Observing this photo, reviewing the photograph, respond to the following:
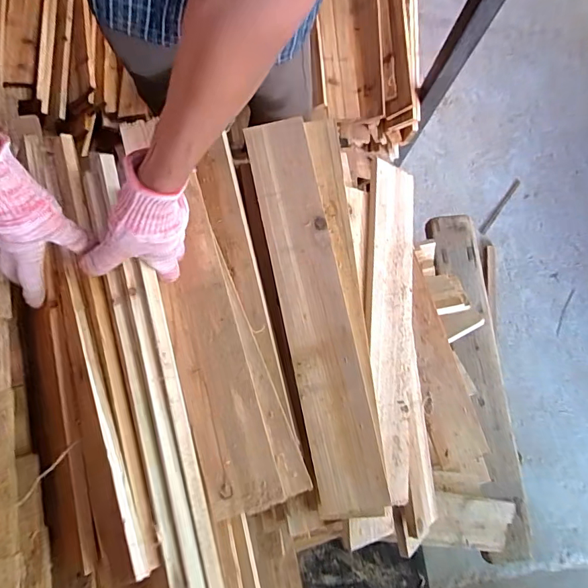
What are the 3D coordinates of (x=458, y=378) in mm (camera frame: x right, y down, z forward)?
(268, 138, 696)

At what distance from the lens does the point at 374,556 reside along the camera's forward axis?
33.61 inches

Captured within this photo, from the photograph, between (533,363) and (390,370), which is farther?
(533,363)

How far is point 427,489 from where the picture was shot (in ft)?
2.090

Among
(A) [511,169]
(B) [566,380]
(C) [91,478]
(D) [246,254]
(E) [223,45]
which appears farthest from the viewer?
(A) [511,169]

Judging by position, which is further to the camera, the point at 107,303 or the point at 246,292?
the point at 246,292

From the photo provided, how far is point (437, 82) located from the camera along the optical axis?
1000 millimetres

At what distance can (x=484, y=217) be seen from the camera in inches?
70.76

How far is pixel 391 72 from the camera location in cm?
108.7

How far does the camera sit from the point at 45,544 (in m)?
0.484

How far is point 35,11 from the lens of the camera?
1.184 m

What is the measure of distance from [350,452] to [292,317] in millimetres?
176

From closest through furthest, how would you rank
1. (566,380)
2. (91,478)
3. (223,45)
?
1. (223,45)
2. (91,478)
3. (566,380)

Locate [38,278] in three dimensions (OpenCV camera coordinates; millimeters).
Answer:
(-280, -17, 469)

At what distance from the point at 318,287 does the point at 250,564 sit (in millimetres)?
338

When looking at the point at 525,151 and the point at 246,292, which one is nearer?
the point at 246,292

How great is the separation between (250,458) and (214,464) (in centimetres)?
4.1

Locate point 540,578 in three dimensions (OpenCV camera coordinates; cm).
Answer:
(88.1, 101.8, 152.8)

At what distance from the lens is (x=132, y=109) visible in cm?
115.5

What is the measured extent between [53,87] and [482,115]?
1.657m

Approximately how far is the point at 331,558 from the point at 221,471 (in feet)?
1.680

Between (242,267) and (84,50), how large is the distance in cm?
99.4

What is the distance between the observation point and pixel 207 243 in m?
0.546
